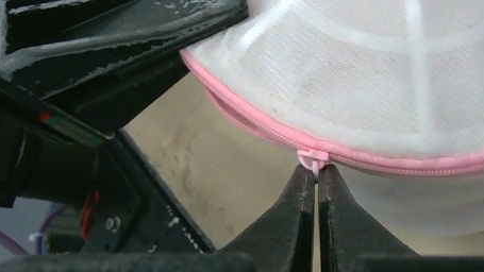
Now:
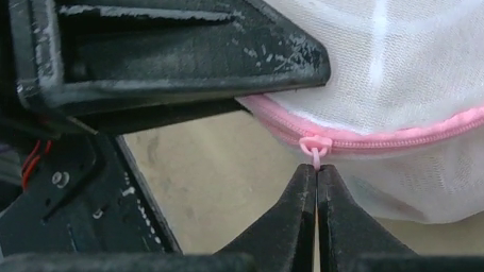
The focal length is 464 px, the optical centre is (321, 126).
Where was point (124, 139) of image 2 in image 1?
[160, 175]
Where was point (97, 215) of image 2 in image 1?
[151, 249]
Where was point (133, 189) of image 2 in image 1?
[177, 219]
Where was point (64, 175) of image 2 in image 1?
[115, 220]
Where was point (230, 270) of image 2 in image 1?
on the gripper
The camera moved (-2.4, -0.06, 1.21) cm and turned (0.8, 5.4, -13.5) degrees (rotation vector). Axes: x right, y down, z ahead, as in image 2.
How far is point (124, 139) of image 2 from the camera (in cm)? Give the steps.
In image 1: (160, 175)
Lens distortion: small
With the camera's turn undone = (160, 175) rotated by (-0.8, -5.4, 13.5) degrees = (101, 138)
Parallax in x = 101 − 124 = -23 px
Pixels from centre = 101 − 321 = -220 px
Depth = (focal length × move right − pixels from centre × move ahead) / parallax = (464 × (-2.4) − (-220) × 1.21) / (-23) = (-1113.6 − (-266.2)) / (-23) = -847.4 / (-23) = 36.8 cm
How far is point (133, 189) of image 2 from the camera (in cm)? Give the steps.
In image 1: (177, 219)
Lens distortion: small
With the camera's turn undone = (177, 219) rotated by (-0.8, -5.4, 13.5) degrees = (108, 186)
Parallax in x = 108 − 133 = -25 px
Pixels from centre = 108 − 321 = -213 px
Depth = (focal length × move right − pixels from centre × move ahead) / parallax = (464 × (-2.4) − (-213) × 1.21) / (-25) = (-1113.6 − (-257.73)) / (-25) = -855.87 / (-25) = 34.2 cm
